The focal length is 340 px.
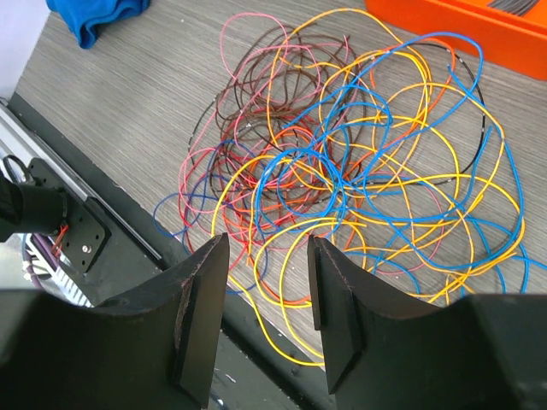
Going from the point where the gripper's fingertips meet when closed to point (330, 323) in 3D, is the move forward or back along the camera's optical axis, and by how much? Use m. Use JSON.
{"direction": "back", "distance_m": 0.045}

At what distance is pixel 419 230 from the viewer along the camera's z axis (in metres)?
0.274

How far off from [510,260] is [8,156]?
599 mm

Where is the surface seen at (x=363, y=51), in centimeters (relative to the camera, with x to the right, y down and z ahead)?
(8.2, -14.2, 30.8)

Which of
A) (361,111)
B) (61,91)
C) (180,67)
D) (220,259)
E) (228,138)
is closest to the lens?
(220,259)

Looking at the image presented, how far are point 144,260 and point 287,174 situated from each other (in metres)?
0.206

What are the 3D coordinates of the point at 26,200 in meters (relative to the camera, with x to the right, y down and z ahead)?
(-0.295, -0.005, 0.392)

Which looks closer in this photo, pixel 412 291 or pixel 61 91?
pixel 412 291

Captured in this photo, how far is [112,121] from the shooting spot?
0.440m

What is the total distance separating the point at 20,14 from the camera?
0.555 meters

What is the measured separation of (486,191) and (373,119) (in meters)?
0.108

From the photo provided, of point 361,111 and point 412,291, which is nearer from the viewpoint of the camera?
point 412,291

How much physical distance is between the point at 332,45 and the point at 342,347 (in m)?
0.304

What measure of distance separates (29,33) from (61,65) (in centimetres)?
15.7

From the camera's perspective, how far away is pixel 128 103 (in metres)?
0.430

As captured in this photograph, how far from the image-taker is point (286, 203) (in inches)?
12.30

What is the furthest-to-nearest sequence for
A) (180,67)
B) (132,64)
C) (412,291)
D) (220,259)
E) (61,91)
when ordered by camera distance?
(61,91)
(132,64)
(180,67)
(412,291)
(220,259)

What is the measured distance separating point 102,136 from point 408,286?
1.361 feet

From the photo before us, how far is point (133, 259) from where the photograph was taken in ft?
1.309

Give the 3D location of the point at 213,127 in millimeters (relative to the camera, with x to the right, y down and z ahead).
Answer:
(-68, -85, 371)

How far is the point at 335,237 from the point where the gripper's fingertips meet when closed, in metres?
0.162

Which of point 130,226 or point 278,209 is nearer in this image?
point 278,209

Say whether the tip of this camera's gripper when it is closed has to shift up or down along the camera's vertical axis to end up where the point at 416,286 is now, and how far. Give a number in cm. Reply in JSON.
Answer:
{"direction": "down", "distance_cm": 4.9}

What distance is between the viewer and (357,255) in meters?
0.291

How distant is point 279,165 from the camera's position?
331mm

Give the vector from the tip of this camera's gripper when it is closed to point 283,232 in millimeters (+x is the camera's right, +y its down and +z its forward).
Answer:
(11, 9, 173)

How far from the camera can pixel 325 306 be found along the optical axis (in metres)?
0.117
